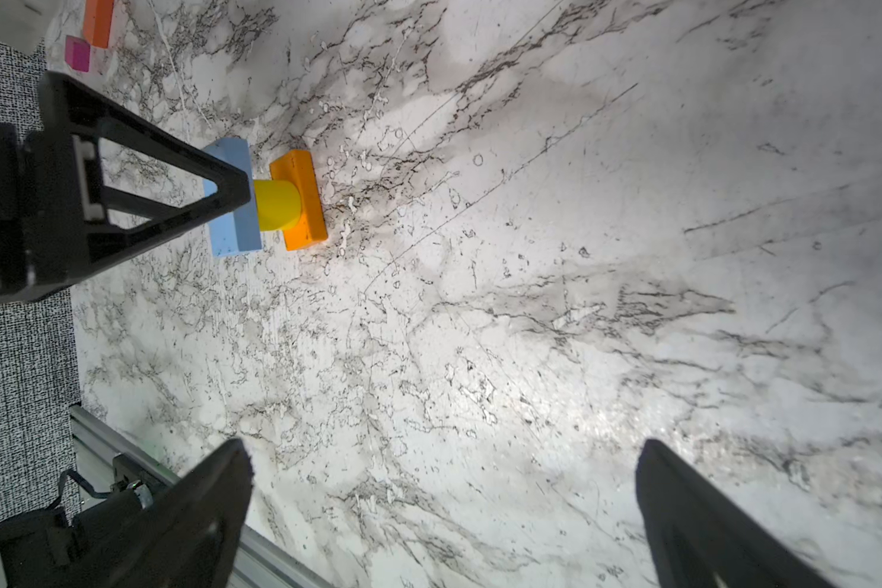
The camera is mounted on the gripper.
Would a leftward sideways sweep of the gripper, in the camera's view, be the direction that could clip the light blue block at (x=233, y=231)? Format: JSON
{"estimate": "yes"}
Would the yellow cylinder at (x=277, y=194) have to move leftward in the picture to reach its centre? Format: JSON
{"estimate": "no"}
